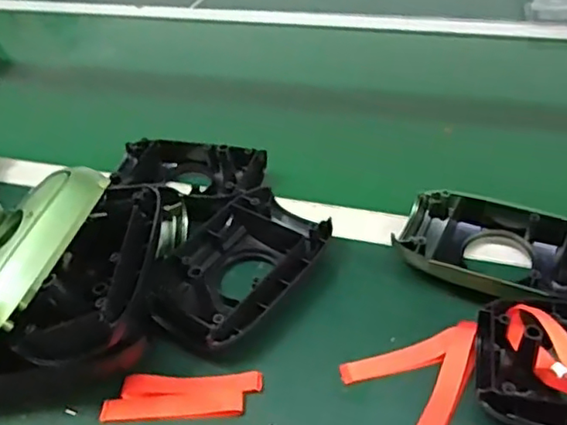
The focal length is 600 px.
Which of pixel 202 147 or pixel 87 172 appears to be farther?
pixel 202 147

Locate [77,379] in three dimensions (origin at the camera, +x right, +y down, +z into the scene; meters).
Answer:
(-0.148, 0.120, 0.434)

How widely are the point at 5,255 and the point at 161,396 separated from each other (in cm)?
14.7

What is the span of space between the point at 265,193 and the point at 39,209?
194mm

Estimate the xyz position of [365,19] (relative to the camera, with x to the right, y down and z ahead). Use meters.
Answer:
(0.131, -0.308, 0.963)

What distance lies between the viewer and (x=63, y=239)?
428 millimetres

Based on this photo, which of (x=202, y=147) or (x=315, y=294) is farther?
(x=202, y=147)

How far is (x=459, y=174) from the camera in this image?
3.469ft

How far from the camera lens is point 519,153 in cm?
97.8

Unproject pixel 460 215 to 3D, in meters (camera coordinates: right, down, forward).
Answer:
(0.151, 0.002, 0.514)

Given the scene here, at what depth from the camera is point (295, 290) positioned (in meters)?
0.494

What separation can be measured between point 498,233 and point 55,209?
0.349 m

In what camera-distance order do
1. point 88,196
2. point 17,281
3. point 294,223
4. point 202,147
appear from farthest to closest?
point 202,147, point 294,223, point 88,196, point 17,281

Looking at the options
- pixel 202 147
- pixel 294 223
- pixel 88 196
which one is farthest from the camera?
pixel 202 147

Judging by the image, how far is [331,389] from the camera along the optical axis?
1.397 feet

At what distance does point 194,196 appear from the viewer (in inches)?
21.40

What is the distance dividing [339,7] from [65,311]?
91.3 cm

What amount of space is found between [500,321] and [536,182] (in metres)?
0.628

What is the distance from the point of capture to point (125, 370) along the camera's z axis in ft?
1.459

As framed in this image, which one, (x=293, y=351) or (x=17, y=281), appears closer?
(x=17, y=281)

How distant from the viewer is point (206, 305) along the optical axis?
1.528 ft

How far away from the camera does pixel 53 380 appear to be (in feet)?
1.405

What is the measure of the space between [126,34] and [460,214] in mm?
981
